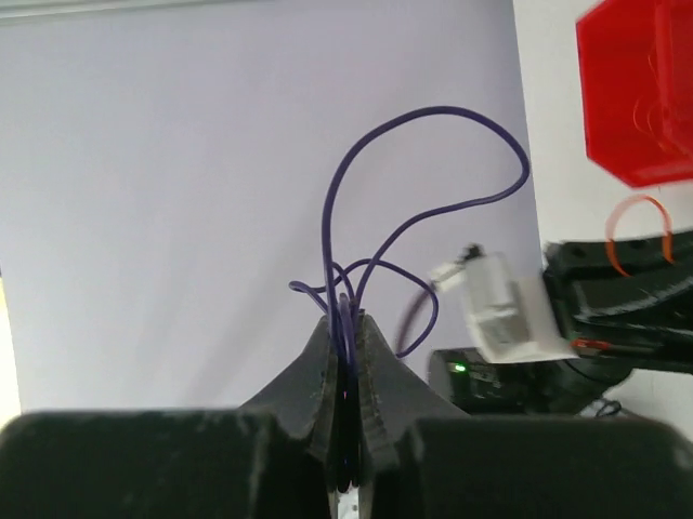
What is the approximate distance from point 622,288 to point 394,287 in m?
0.588

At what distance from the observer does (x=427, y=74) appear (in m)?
0.813

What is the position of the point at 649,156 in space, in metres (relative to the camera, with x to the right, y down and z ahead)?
(0.304, -0.104, 0.461)

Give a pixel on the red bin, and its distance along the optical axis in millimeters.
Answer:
(668, 88), 360 millimeters

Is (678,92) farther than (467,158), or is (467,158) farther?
(467,158)

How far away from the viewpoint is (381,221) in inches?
32.40

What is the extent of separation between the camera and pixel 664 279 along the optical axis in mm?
242

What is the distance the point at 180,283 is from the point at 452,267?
64.5 cm

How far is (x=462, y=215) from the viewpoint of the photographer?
0.826 meters

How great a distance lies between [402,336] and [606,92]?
0.509 metres

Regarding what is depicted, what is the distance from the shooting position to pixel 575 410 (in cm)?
31.7

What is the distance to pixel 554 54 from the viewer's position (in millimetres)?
657

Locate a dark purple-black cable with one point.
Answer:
[437, 109]

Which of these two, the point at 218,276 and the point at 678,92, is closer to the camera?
the point at 678,92

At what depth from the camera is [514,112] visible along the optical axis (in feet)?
2.690

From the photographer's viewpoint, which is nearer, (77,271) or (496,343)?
(496,343)

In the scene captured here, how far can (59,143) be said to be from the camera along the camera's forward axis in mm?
793

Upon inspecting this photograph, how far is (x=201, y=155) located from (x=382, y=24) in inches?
15.25

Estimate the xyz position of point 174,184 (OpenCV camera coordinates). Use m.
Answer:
(-0.297, -0.131, 0.803)
